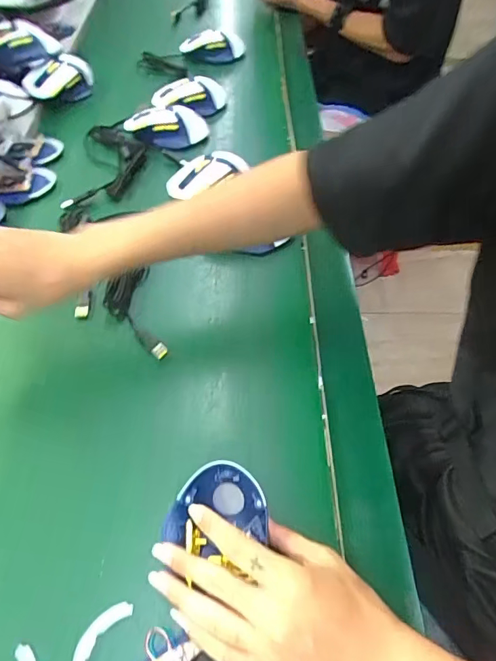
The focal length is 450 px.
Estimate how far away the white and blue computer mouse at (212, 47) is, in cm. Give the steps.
Opposite edges: (179, 46), (245, 49)
True size ≈ 12.4 cm
Apparent size = √((245 - 179)² + (49 - 46)²) = 66 px
Distance = focal length · true size / apparent size = 450 · 12.4 / 66 = 84.5 cm
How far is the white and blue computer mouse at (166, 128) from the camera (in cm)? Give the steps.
Opposite edges: (123, 130), (208, 125)
True size ≈ 12.5 cm
Apparent size = √((208 - 123)² + (130 - 125)²) = 85 px
Distance = focal length · true size / apparent size = 450 · 12.5 / 85 = 66.2 cm
